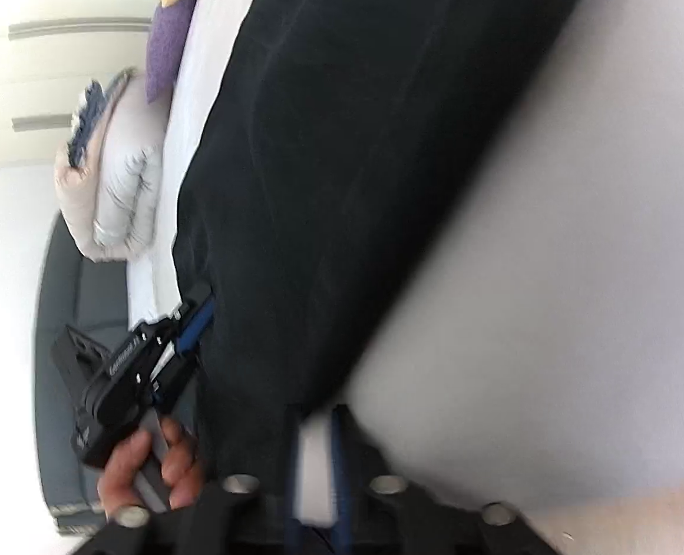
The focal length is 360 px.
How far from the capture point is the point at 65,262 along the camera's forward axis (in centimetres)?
166.1

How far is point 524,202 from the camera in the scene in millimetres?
65

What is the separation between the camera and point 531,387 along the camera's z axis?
0.063 meters

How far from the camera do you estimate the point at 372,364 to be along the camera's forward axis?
0.112 metres

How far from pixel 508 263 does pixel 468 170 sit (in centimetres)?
2.4

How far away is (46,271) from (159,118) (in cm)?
131.6

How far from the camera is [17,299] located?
1.473 meters

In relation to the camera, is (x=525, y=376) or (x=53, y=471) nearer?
(x=525, y=376)

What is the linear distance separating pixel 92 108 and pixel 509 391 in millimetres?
1538

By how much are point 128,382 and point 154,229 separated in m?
1.259

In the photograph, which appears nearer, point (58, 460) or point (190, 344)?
point (190, 344)

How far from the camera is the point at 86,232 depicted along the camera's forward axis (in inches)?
45.75

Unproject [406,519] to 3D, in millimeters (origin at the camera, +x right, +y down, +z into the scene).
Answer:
(14, 49, 61)

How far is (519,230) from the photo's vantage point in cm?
6.7

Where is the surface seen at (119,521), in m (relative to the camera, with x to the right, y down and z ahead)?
(-0.047, 0.051, 0.053)

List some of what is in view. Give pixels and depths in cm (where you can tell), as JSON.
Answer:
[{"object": "dark sofa", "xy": [54, 433], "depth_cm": 112.8}, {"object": "pants", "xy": [371, 148]}, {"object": "folded grey duvet", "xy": [117, 178], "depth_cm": 101.2}]

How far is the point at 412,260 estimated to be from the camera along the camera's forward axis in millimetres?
97

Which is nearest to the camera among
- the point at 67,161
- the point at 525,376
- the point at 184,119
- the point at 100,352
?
the point at 525,376
